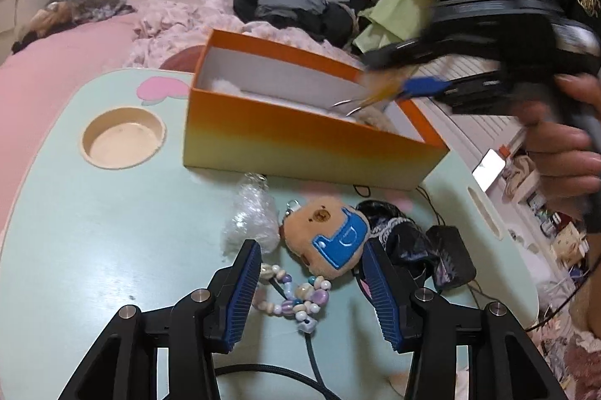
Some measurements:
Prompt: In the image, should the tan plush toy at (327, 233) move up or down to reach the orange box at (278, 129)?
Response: up

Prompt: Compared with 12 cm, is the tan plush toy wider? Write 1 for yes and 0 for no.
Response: 0

